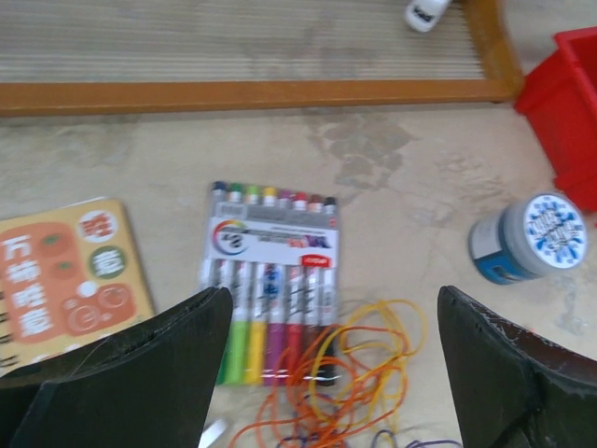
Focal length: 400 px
**Question:** In a swap of the marker pack at (274, 308) and the orange notebook at (55, 271), is the orange notebook at (55, 271)'s trip across the image toward the right or left?
**Answer:** right

**Question:** Should a gripper that must stay clear of the orange notebook at (55, 271) avoid moving right from the marker pack at (274, 308), as seen by the camera?
**Answer:** no

